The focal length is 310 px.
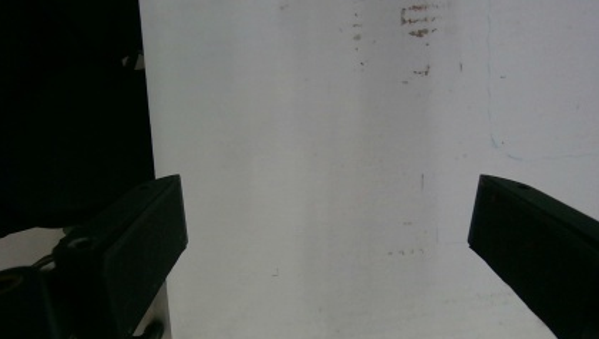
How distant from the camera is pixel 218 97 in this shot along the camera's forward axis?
270 mm

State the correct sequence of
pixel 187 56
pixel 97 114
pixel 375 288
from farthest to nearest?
pixel 97 114 > pixel 375 288 > pixel 187 56

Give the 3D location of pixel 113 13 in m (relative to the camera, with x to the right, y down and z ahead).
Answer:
(-0.241, -0.203, 0.398)

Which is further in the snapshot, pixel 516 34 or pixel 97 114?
pixel 97 114

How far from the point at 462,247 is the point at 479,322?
0.077m

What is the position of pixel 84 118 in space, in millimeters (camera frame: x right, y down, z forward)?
(-263, -62, 376)

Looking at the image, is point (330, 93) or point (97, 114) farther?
point (97, 114)

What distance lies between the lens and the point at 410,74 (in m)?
0.272

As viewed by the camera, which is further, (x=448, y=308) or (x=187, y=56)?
(x=448, y=308)

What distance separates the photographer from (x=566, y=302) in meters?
0.063

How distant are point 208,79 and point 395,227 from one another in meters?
0.213

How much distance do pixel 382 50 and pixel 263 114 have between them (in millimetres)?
119

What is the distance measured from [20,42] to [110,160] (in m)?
0.160

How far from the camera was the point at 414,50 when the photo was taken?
270 millimetres

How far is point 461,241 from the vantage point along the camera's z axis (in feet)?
0.942

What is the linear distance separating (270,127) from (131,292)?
8.54 inches

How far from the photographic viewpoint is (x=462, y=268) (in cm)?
28.9

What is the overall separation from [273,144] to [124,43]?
311mm

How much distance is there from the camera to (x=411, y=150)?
0.913ft

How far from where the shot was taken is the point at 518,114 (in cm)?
27.7

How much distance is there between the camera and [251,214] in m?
0.280

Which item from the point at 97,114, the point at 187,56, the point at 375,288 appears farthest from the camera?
the point at 97,114

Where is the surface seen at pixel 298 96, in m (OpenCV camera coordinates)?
(-0.001, -0.064, 0.272)
